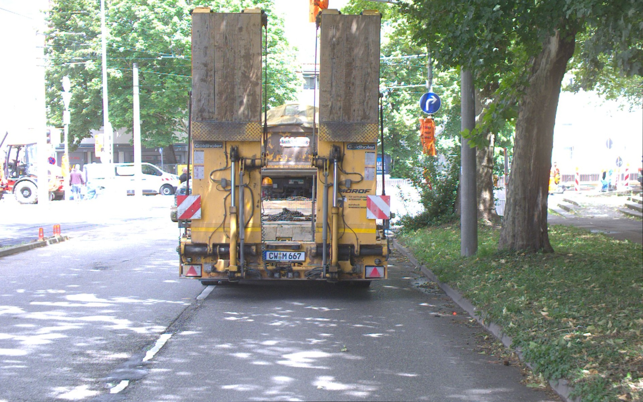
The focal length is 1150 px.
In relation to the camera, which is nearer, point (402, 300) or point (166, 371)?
point (166, 371)

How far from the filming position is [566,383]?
7948 millimetres

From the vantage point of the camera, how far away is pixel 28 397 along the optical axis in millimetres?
7905

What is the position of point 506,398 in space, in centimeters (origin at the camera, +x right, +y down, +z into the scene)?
(131, 140, 801)

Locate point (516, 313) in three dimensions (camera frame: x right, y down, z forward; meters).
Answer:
(1.91, 1.12, 11.09)

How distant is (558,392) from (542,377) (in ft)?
2.03

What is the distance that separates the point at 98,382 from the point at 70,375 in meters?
0.40

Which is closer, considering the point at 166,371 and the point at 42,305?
the point at 166,371

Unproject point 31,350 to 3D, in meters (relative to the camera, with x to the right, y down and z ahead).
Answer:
(-2.50, 1.33, 9.98)

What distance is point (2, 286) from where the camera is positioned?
15377mm

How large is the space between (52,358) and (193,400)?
209cm

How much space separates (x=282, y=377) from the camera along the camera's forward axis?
877 centimetres

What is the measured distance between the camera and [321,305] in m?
13.7

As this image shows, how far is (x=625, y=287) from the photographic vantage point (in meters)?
12.5

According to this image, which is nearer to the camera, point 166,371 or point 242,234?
point 166,371

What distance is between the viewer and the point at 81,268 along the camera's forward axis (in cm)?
1846

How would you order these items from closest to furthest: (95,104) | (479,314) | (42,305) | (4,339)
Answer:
(4,339), (479,314), (42,305), (95,104)

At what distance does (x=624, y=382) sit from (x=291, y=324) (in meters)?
4.95

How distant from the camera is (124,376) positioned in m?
8.76

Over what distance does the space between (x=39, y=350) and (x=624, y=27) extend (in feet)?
18.5

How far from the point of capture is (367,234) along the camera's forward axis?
13.4 metres

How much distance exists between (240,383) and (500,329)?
3418mm

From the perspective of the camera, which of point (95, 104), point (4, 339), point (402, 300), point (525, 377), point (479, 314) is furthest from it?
point (95, 104)
